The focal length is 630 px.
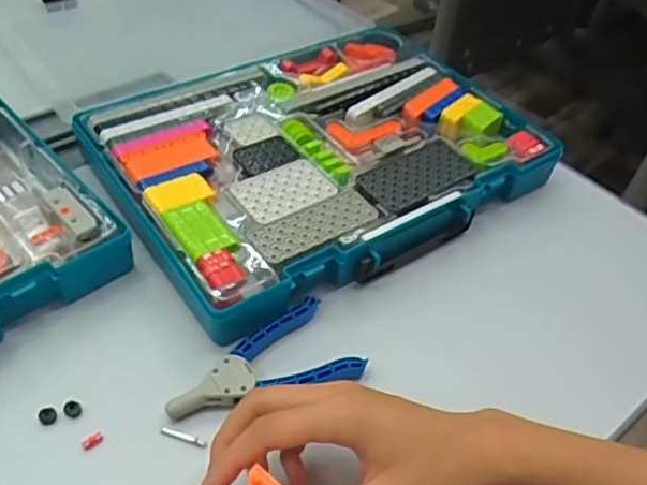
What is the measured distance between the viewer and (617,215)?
0.570 m

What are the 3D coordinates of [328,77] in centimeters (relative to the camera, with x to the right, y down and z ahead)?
(0.5, -16.5, 63.5)

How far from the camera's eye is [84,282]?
453 millimetres

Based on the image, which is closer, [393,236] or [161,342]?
[161,342]

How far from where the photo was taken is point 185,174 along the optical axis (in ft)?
1.653

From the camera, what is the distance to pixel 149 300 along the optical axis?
1.534ft

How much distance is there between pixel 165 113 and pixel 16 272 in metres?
0.197

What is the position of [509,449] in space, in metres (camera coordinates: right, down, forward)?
(0.099, 0.111, 0.339)

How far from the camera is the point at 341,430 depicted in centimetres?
31.8

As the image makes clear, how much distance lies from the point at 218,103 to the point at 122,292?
0.201m

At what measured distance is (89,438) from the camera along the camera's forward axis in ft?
1.256

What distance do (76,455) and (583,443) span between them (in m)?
0.302

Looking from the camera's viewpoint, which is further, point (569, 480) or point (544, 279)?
point (544, 279)

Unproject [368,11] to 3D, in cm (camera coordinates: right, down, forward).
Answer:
(15.4, -79.3, 218.7)

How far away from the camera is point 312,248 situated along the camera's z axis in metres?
0.465

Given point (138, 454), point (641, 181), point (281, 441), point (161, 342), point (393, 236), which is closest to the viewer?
point (281, 441)

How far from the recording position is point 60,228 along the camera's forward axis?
0.459 m

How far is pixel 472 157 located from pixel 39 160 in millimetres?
369

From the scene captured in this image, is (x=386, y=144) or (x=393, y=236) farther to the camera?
(x=386, y=144)

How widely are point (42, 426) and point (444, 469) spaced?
0.245m

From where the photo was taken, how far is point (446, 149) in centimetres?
56.3

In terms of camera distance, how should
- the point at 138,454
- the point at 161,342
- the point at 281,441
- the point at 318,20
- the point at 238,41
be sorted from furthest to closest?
1. the point at 238,41
2. the point at 318,20
3. the point at 161,342
4. the point at 138,454
5. the point at 281,441

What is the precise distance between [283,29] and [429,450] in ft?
2.084
